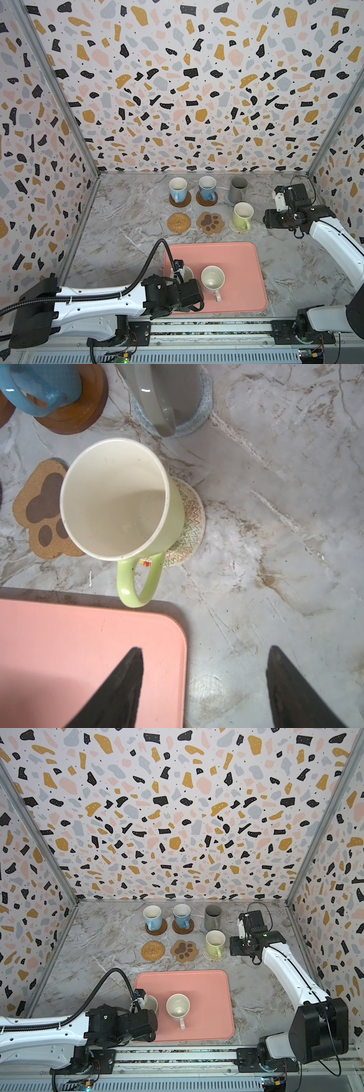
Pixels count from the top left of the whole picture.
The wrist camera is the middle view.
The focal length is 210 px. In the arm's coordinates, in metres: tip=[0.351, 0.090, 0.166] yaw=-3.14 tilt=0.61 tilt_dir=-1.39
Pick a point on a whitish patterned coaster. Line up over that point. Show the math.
Whitish patterned coaster: at (191, 521)
Spot straight below the gripper: (221, 603)
Gap right in the picture: about -0.035 m
Gap up in the picture: about 0.088 m
Picture right, in the arm's axes = (cos(yaw), sin(yaw)) = (cos(-3.14), sin(-3.14)) = (-1.000, -0.002)
Picture up, in the arm's axes = (-sin(yaw), cos(yaw)) = (0.002, -1.000)
Move = gap right * picture right + gap up * picture up = -0.035 * (-1.000, -0.002) + 0.088 * (0.002, -1.000) = (0.035, -0.088) m
New position = tip + move = (0.351, 0.090) + (0.035, -0.088) = (0.386, 0.002) m
Distance to move = sqrt(0.035^2 + (-0.088)^2) = 0.095 m
Lined up already (within 0.02 m)? 0.095 >= 0.02, so no
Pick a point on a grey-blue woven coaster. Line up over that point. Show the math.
Grey-blue woven coaster: at (202, 412)
Spot straight below the gripper: (221, 603)
Gap right in the picture: about -0.023 m
Gap up in the picture: about 0.211 m
Picture right, in the arm's axes = (cos(yaw), sin(yaw)) = (cos(-3.14), sin(-3.14)) = (-1.000, -0.002)
Picture up, in the arm's axes = (-sin(yaw), cos(yaw)) = (0.002, -1.000)
Move = gap right * picture right + gap up * picture up = -0.023 * (-1.000, -0.002) + 0.211 * (0.002, -1.000) = (0.023, -0.211) m
New position = tip + move = (0.351, 0.090) + (0.023, -0.211) = (0.374, -0.121) m
Distance to move = sqrt(0.023^2 + (-0.211)^2) = 0.212 m
Lined up already (within 0.02 m)? 0.212 >= 0.02, so no
